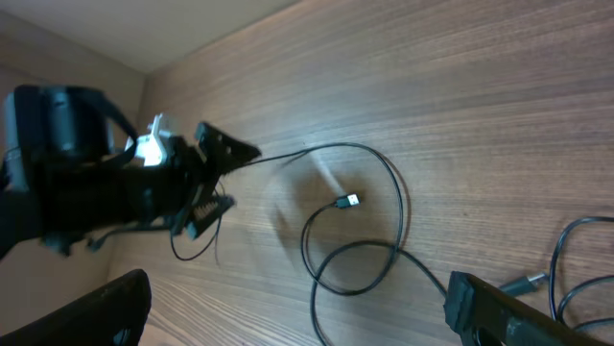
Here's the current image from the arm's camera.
Input: Left or right of the claw is the plug at (348, 201)?
Output: right
Input: how far till the fingertips are even with the plug at (348, 201)
Output: about 0.262 m
